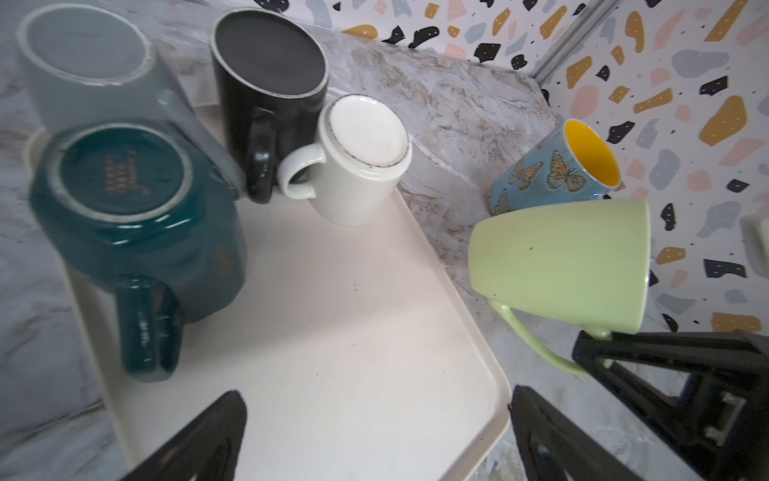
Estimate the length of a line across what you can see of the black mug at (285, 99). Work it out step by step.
Actual span: about 7.4 cm
Edge pixels: (222, 111), (325, 93)
Apparent span = sqrt((325 - 222)^2 + (111 - 93)^2) = 105 px
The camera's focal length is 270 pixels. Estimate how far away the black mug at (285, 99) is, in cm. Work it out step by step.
Depth = focal length * actual span / apparent span = 270 * 7.4 / 105 = 19.0 cm
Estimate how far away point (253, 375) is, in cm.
19.7
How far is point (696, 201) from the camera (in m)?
0.435
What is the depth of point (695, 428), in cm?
15.4
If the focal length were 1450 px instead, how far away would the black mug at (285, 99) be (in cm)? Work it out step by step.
Depth = focal length * actual span / apparent span = 1450 * 7.4 / 105 = 102.2 cm
